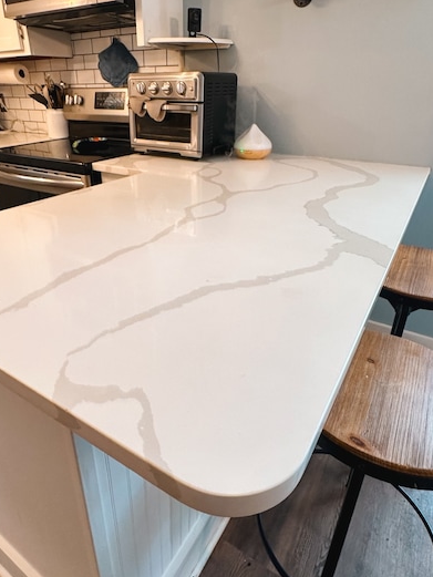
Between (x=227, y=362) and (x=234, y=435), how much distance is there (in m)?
0.11

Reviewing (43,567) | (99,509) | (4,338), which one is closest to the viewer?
(4,338)

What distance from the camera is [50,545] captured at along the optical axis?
808 mm

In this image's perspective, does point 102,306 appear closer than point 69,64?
Yes

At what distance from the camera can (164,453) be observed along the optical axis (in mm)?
357

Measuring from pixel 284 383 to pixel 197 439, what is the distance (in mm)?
124

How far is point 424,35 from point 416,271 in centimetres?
93

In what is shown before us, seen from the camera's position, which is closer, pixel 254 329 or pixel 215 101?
pixel 254 329

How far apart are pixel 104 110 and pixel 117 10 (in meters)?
0.60

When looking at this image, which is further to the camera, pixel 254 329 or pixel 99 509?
pixel 99 509

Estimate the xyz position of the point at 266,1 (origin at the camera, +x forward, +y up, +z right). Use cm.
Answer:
(167, 127, 21)

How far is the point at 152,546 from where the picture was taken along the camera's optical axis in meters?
0.86

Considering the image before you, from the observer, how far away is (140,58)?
2089 millimetres

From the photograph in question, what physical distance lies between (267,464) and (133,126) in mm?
1755

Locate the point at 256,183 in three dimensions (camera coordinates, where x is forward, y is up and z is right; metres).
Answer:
(1.30, 0.36, 0.13)

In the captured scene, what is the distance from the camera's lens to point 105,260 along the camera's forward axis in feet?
2.35

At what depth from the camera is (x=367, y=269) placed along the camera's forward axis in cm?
71

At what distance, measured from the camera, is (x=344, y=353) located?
500 mm

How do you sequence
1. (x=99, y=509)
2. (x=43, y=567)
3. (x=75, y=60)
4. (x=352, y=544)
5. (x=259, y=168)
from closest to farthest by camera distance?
(x=99, y=509) → (x=43, y=567) → (x=352, y=544) → (x=259, y=168) → (x=75, y=60)

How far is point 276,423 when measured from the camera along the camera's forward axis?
40 centimetres

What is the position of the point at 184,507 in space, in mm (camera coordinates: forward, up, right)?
(991, -544, -85)

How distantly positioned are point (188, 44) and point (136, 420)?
1862 mm

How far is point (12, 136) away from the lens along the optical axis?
2.57 metres
